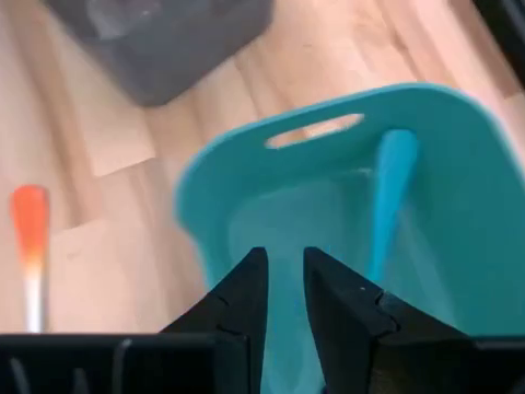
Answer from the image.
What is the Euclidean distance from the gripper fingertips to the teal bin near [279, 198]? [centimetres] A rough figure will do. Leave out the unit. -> 11
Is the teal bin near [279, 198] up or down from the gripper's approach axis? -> down
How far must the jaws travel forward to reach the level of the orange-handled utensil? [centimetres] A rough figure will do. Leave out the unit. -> 11
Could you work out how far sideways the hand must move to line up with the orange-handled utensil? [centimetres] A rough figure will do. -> left 15
